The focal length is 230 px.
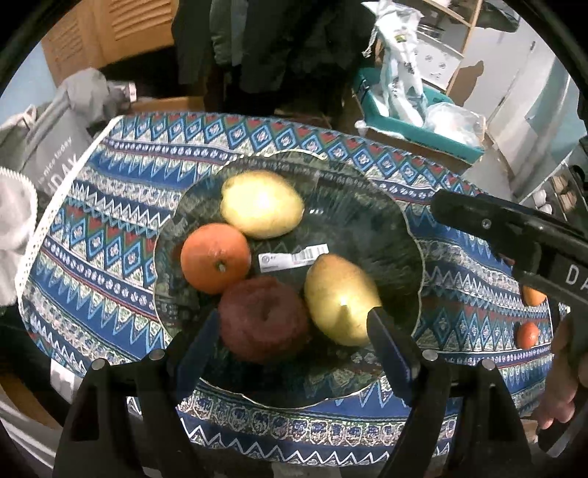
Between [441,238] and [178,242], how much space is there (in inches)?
11.46

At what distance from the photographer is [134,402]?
14.4cm

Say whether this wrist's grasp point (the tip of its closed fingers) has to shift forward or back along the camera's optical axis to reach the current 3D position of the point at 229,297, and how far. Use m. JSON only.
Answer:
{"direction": "forward", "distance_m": 0.027}

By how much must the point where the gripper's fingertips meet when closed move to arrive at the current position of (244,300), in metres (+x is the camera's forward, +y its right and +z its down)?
(0.021, -0.033, 0.002)

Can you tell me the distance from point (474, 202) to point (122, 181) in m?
0.38

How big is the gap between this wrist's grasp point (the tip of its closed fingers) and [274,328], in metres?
0.03

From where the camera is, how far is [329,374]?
187mm

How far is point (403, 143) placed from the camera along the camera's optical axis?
42.7 centimetres

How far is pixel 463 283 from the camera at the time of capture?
0.21 meters

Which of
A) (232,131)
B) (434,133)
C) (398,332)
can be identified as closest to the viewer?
(398,332)

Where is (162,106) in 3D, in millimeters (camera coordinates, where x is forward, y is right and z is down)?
(577, -452, -493)

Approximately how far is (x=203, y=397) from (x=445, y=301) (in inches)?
10.35

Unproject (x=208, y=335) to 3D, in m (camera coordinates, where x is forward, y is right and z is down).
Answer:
(0.093, -0.038, 0.040)

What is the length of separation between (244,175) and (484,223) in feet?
0.62

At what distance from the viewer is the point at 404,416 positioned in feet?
0.52

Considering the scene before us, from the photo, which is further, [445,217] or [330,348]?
[330,348]

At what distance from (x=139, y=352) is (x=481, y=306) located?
0.41 m

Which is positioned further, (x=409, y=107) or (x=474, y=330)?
(x=409, y=107)

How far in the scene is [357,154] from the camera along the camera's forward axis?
0.29 meters

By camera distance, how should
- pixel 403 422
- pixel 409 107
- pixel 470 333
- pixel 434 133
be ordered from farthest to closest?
pixel 409 107 > pixel 434 133 > pixel 470 333 > pixel 403 422

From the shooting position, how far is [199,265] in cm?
17.1

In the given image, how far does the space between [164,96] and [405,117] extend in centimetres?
77.8

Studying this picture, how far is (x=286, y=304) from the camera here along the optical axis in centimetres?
15.5

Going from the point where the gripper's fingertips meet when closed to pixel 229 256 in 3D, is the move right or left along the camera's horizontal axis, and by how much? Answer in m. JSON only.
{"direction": "left", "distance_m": 0.051}

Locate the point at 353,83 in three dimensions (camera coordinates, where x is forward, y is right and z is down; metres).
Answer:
(0.460, 0.159, -0.430)

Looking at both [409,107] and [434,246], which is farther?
[409,107]

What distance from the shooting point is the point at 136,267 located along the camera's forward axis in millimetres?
214
